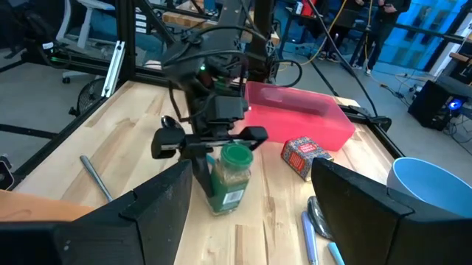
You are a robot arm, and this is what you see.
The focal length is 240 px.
> Which has the shorter real-world length, the green lid or the green-lidded spice jar?
green lid
> So if the green lid at [237, 154] were to go to where the green-lidded spice jar at [230, 171] is, what's that move in the camera's left/right, up/down and forward/back? Report lengths in meters.
left: 0.009, down: 0.022, back: 0.011
